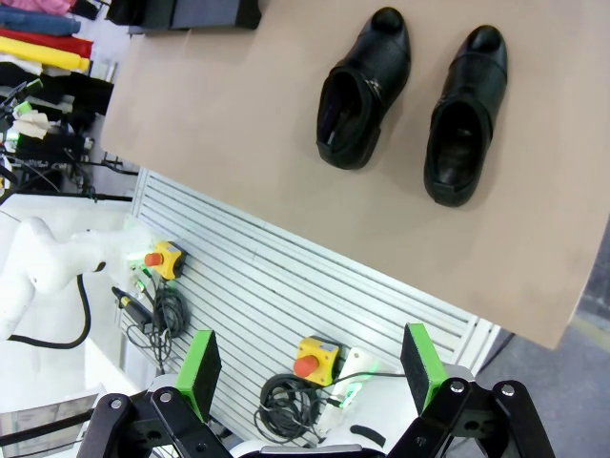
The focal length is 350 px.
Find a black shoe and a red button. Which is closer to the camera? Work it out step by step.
Black shoe: at (365, 83), depth: about 41.6 cm
Red button: at (306, 364), depth: about 62.2 cm
Depths: 41.6 < 62.2
Closer: black shoe
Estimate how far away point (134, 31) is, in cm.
73.4
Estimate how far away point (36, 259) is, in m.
0.632
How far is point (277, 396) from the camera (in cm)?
73.8
